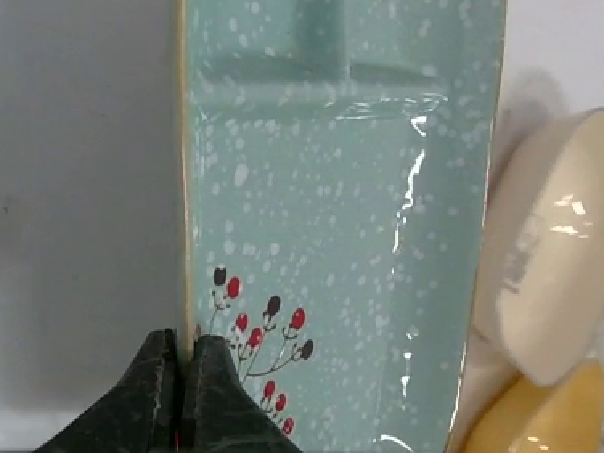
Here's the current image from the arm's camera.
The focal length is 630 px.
Does the spot at (468, 395) appear closer to the camera than the spot at (432, 42) in this picture? Answer yes or no. -> No.
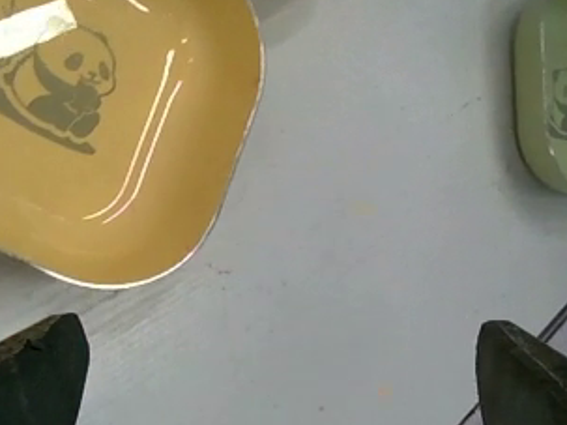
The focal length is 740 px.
Does the spot at (328, 343) appear closer to the camera than the spot at (178, 255) in this picture? Answer yes or no. -> No.
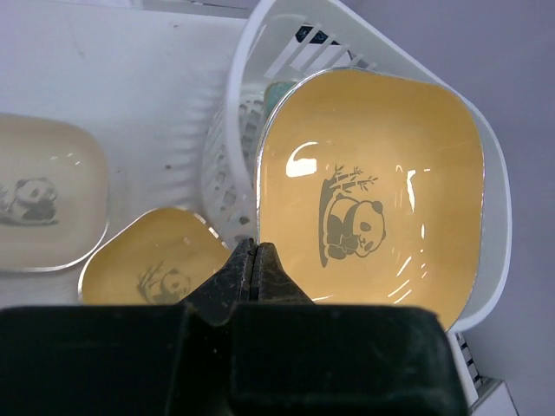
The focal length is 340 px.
Does the spot at (133, 152) appear closer to the camera than the spot at (409, 82) in this picture? Answer yes or no. -> No.
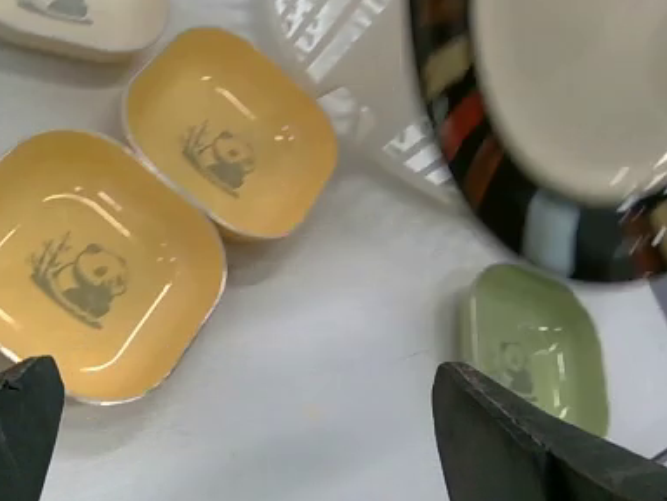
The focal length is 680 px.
Does the spot at (582, 333) appear closer to the camera than the spot at (350, 333) in this picture? Answer yes or no. -> No.
